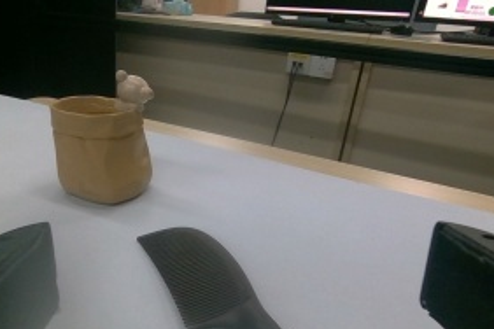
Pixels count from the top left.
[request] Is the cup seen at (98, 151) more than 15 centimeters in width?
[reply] No.
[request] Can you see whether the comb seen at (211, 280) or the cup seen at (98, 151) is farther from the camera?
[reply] cup
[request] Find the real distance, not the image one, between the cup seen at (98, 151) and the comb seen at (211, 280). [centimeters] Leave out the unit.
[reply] 14.4
